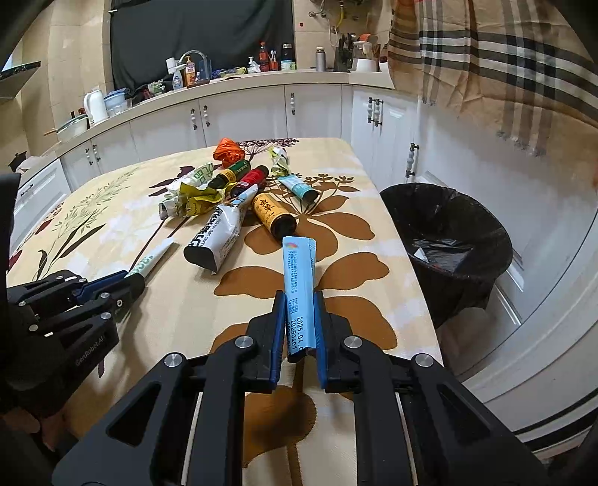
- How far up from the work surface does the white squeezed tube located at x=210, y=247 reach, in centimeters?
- Its top is 2.9 cm up.
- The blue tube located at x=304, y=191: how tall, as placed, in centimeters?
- It stands 2.3 cm high.
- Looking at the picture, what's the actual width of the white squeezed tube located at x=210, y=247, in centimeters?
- Probably around 2.8 cm.
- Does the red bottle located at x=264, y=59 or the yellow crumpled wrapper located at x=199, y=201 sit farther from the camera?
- The red bottle, I'd say.
